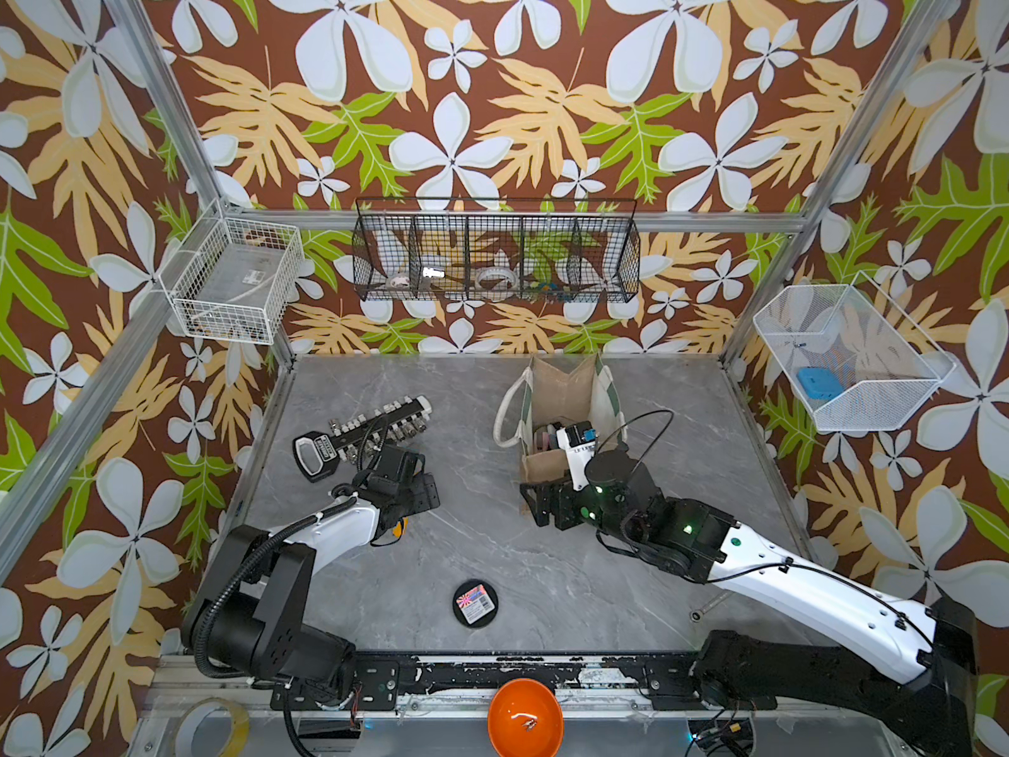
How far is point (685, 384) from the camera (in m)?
1.178
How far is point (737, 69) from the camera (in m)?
0.755
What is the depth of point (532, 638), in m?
0.807
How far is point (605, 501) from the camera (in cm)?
55.3
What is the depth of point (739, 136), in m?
0.837
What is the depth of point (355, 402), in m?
1.133
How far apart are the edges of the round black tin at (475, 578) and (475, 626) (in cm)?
7.8
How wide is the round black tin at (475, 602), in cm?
8.2
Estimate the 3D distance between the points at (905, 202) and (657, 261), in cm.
41.4
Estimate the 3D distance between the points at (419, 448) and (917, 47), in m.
1.098
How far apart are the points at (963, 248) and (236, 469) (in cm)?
133.0
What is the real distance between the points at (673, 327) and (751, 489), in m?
0.439
